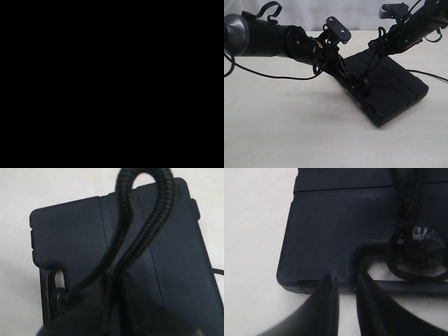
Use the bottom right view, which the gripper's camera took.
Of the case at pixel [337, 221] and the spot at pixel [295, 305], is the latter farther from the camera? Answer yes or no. Yes
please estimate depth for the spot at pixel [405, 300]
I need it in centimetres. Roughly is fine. 24 cm
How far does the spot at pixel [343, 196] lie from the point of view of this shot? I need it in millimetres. 229 mm
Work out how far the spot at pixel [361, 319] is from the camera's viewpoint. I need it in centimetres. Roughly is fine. 10 cm
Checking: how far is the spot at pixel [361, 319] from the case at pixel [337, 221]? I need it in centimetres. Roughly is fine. 13 cm
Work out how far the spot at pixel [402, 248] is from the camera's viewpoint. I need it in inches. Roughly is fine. 8 in
